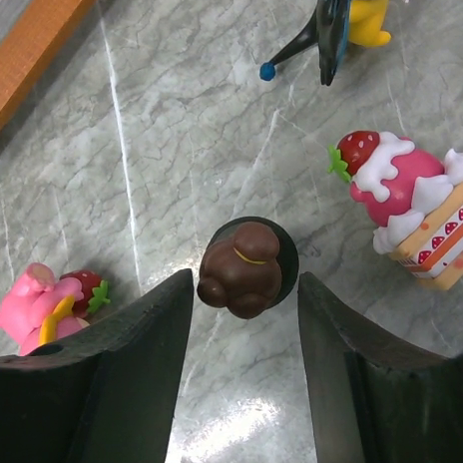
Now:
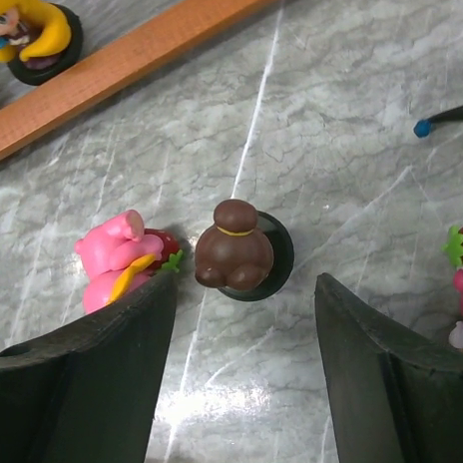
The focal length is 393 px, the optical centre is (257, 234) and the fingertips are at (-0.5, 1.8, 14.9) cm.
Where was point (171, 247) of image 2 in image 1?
[90, 282]
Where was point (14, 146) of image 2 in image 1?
out of view
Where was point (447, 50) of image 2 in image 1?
out of view
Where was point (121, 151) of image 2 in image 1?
[11, 215]
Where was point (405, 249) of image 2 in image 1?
[305, 187]
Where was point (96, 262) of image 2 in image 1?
[19, 327]
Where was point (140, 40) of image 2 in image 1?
out of view
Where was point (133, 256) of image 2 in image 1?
[51, 306]
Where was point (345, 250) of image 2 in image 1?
[253, 212]
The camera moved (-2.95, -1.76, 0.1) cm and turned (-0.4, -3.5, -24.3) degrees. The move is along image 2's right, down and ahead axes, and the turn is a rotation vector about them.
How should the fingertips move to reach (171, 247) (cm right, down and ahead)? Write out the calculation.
Match in image 1: (90, 282)
Lens distortion: small
Corrected for the turn = (90, 282) rotated by (0.4, 3.5, 24.3) degrees = (113, 212)
Disparity in x = 113 - 171 = -58 px
Pixels from centre = 113 - 257 = -144 px
Depth = (focal length × move right - pixels from centre × move ahead) / disparity = (393 × (-2.95) - (-144) × 0.1) / (-58) = (-1159.35 - (-14.4)) / (-58) = -1144.95 / (-58) = 19.7 cm
Right of the camera = (x - centre x) × depth / focal length = (171 - 257) × 19.7 / 393 = -4.3 cm
Down from the camera = (y - centre y) × depth / focal length = (247 - 234) × 19.7 / 393 = 0.7 cm
Offset = (right, down, depth) - fingertips = (-4.3, 0.7, 19.7) - (-0.5, 1.8, 14.9) = (-3.8, -1.1, 4.8) cm
Would the fingertips close on that exact spot? no
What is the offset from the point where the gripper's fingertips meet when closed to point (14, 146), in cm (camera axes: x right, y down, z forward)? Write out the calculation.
Match in image 1: out of view, so can't triangulate
Depth by eye ≈ 21.1 cm
Right of the camera ≈ -13.2 cm
Down from the camera ≈ -4.8 cm
Offset = (right, down, depth) - fingertips = (-13.2, -4.8, 21.1) - (-0.5, 1.8, 14.9) = (-12.7, -6.6, 6.2) cm
Would the fingertips close on that exact spot? no
